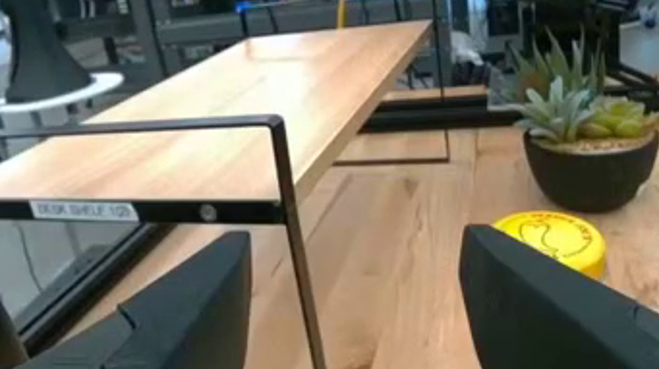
If a portrait-mode effect kept the foreground crisp and blurred the background, which of the potted plant at (592, 130) or the yellow lid at (557, 234) would end up blurrier?
=> The potted plant
In a top-bottom mirrored copy of this photo, which side shows the potted plant at (592, 130), right or left?
=> Right
If both were identical tools, which would look larger to this wrist camera, the potted plant at (592, 130) or the yellow lid at (557, 234)?
=> The yellow lid
Would telling the robot to swing its gripper leftward in the camera frame send it toward it or away from it, with respect to the yellow lid at (557, 234)?
=> Away from it
If this photo were printed as a transparency, would the potted plant at (592, 130) appear on the right or left when viewed face-down?
=> Left
